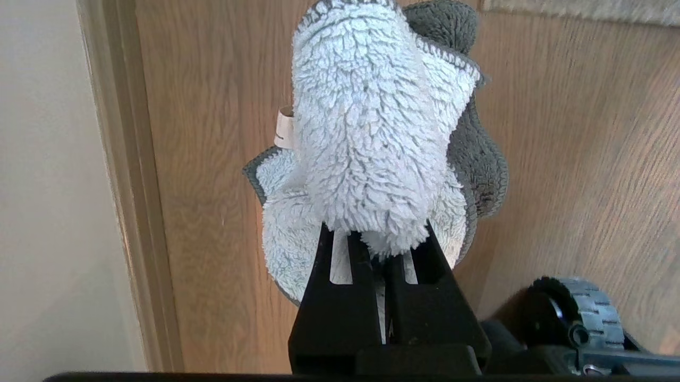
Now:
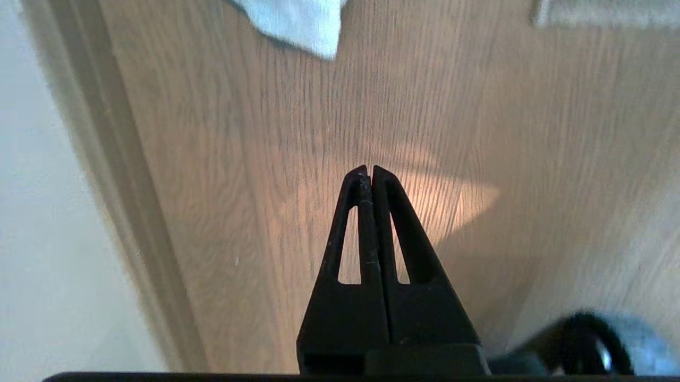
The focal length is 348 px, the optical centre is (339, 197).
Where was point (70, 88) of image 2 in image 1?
[98, 28]
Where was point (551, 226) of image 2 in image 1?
[506, 192]
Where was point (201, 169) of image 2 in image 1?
[199, 125]
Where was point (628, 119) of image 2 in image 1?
[560, 93]
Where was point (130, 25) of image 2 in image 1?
out of view
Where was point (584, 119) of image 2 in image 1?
[526, 92]
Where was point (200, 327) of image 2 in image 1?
[178, 298]
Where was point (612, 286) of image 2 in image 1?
[563, 255]
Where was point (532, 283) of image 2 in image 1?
[494, 250]
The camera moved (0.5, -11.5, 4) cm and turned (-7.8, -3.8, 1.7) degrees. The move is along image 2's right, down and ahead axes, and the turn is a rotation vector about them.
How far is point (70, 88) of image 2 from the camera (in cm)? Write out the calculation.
Match in image 1: (98, 28)
Lens distortion: small
Corrected for the turn = (98, 28) rotated by (7.8, 3.8, -1.7) degrees = (108, -18)
Parallax in y = -18 - 88 = -106 px
Pixels from centre = -18 - 197 = -215 px
Depth = (focal length · move down - pixels from centre · move ahead) / parallax = (348 · (-11.5) - (-215) · 4) / (-106) = (-4002 - (-860)) / (-106) = -3142 / (-106) = 29.6 cm
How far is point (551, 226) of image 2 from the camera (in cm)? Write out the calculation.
Match in image 1: (506, 192)
Lens distortion: small
Corrected for the turn = (506, 192) rotated by (7.8, 3.8, -1.7) degrees = (537, 138)
Parallax in y = 138 - 226 = -88 px
Pixels from centre = 138 - 197 = -59 px
Depth = (focal length · move down - pixels from centre · move ahead) / parallax = (348 · (-11.5) - (-59) · 4) / (-88) = (-4002 - (-236)) / (-88) = -3766 / (-88) = 42.8 cm
